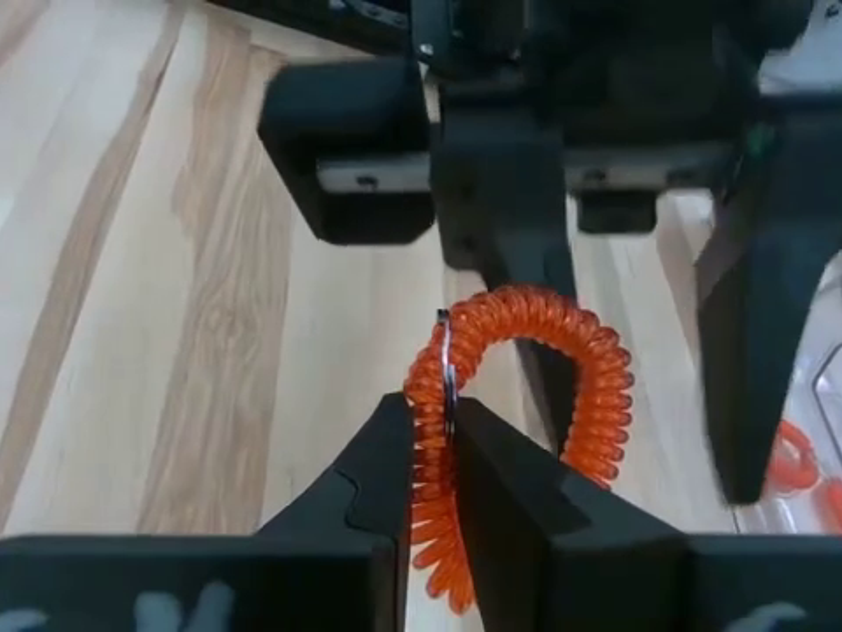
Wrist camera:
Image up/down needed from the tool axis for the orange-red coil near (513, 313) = up
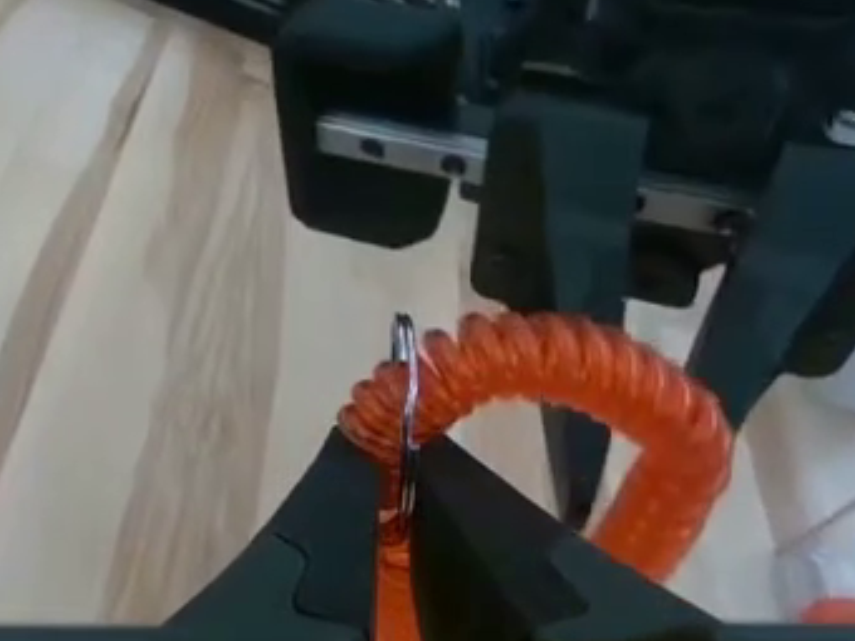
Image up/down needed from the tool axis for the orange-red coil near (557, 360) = up
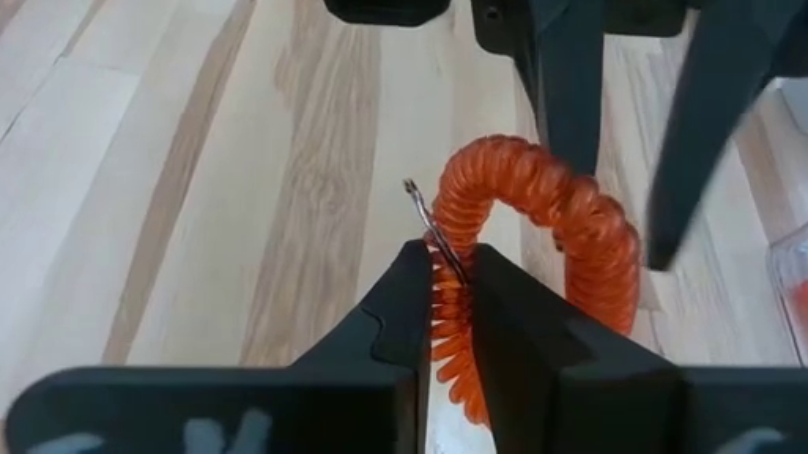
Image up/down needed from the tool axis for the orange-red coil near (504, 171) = up
